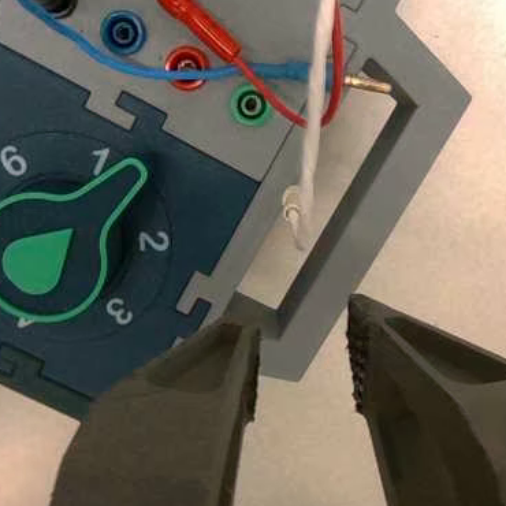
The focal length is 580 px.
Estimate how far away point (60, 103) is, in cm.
18.6
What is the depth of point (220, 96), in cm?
18.6
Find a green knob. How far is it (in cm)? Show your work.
Position in the image: (54, 255)
Opposite edges: (51, 192), (88, 307)
Size in the image = √((88 - 51)² + (307 - 192)²) = 121 px
True size ≈ 3.7 cm
Distance from the camera = focal length · true size / size in the image = 580 · 3.7 / 121 = 17.7 cm
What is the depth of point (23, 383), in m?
0.208
